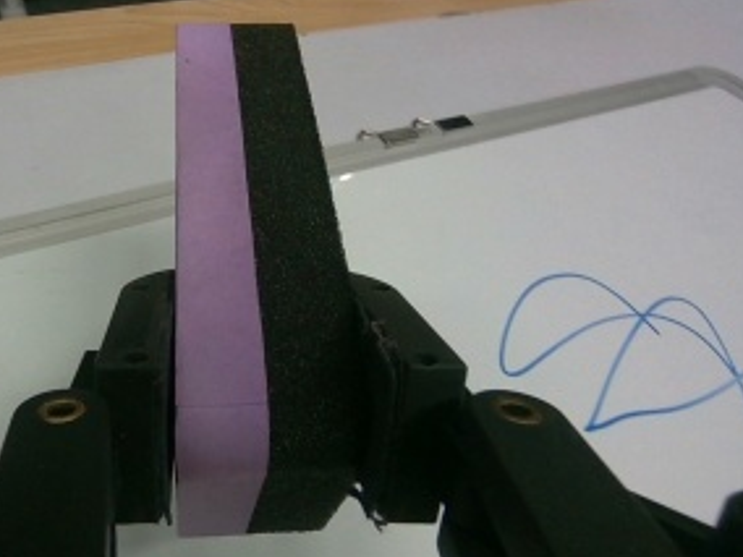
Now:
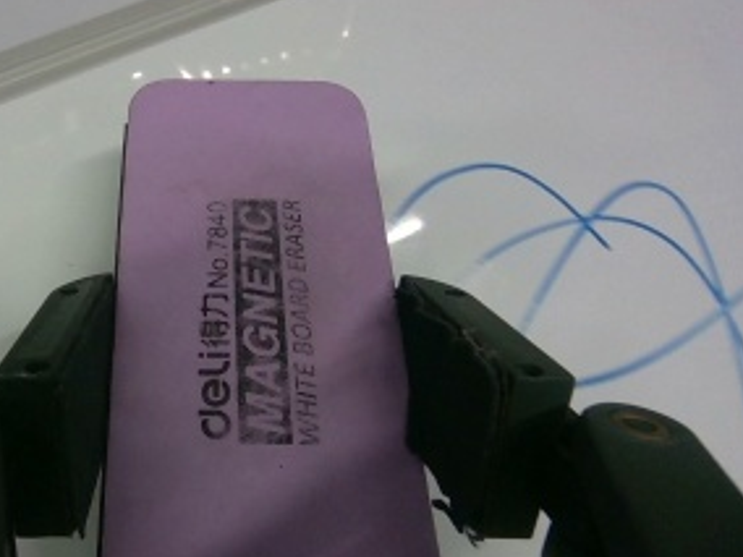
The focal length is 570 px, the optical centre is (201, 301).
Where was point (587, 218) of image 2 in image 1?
[642, 314]
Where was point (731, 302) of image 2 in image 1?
[741, 374]
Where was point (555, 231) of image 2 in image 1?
[620, 321]
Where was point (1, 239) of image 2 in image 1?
hidden
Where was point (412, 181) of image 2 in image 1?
[524, 279]
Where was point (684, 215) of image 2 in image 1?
[703, 320]
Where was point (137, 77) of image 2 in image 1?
hidden
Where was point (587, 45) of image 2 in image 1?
[626, 209]
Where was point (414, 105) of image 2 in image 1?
[519, 233]
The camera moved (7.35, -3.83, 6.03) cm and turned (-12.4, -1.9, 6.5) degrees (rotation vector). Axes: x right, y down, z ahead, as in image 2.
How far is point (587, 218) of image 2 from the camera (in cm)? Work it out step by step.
Same point in image 1: (642, 314)
Lens distortion: small
Corrected for the turn = (642, 314) rotated by (12.4, 1.9, -6.5) degrees = (678, 133)
Disparity in x = 678 - 587 = 91 px
Pixels from centre = 678 - 201 = 477 px
Depth = (focal length · move right - pixels from centre · move ahead) / disparity = (570 · 7.35 - 477 · 6.03) / 91 = (4189.5 - 2876.31) / 91 = 1313.19 / 91 = 14.4 cm
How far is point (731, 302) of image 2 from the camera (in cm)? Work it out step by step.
Same point in image 1: (741, 374)
Lens distortion: small
Corrected for the turn = (741, 374) rotated by (12.4, 1.9, -6.5) degrees = (780, 185)
Disparity in y = 185 - 302 = -117 px
Pixels from centre = 185 - 301 = -116 px
Depth = (focal length · move down - pixels from centre · move ahead) / disparity = (570 · (-3.83) - (-116) · 6.03) / (-117) = (-2183.1 - (-699.48)) / (-117) = -1483.62 / (-117) = 12.7 cm
